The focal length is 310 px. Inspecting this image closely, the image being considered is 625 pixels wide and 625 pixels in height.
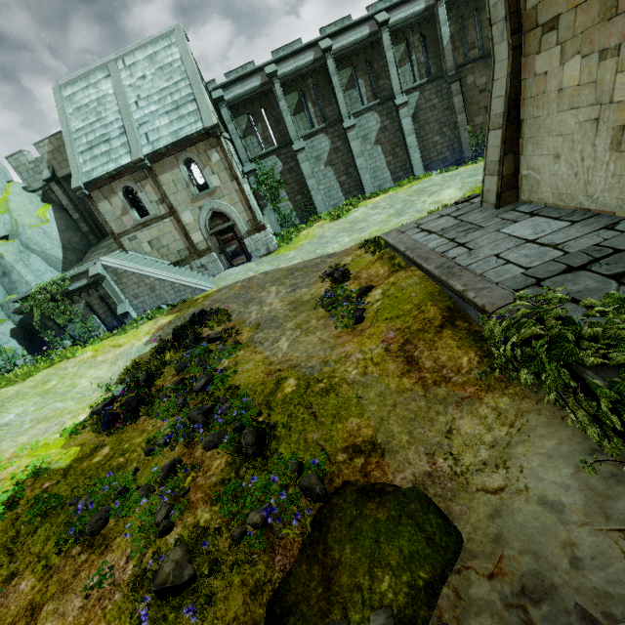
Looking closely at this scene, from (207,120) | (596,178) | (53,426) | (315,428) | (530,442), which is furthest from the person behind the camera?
(207,120)

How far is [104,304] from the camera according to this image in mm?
18141

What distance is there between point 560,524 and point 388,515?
1.83 meters

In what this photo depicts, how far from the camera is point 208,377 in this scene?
8734 mm

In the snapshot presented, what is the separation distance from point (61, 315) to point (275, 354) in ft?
53.3

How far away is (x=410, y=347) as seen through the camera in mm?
6715

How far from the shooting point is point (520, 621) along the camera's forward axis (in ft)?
9.25

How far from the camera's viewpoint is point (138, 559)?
16.4ft

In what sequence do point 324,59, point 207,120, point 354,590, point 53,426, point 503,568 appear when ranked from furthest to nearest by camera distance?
point 324,59
point 207,120
point 53,426
point 354,590
point 503,568

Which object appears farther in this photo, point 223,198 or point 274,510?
point 223,198

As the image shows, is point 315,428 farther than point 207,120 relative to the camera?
No

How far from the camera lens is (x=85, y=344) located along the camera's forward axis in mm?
17047

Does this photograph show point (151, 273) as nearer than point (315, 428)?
No

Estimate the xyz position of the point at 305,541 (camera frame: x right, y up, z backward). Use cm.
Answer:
(-10, -311, -424)

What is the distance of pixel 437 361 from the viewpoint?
19.7 feet

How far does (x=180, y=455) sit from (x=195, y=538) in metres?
2.24

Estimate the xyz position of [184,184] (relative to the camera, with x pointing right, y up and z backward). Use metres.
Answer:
(-7.42, 7.42, -18.06)

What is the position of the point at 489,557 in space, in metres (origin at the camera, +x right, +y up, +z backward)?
(1.87, -2.57, -3.29)

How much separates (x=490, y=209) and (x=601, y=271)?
471 centimetres

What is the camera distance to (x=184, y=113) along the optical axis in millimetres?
17266

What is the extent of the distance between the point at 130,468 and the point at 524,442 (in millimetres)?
7660

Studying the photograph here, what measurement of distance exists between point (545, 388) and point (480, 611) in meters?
2.62

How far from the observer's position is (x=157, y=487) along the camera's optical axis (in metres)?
6.05
